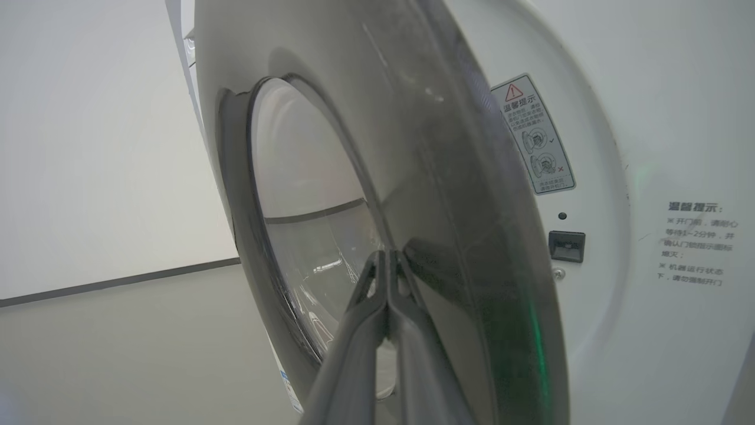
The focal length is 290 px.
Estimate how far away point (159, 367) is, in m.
0.825
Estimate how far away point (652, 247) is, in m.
0.143
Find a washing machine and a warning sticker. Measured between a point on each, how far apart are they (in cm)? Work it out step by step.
Washing machine: pixel (570, 123), depth ≈ 15.7 cm
Warning sticker: pixel (517, 96), depth ≈ 17.2 cm
Difference across the image ≈ 3.0 cm
Depth difference = 17.2 - 15.7 = 1.5 cm
Distance = √(difference across the image² + depth difference²) = √(3.0² + 1.5²) = 3.4 cm
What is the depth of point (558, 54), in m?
0.148
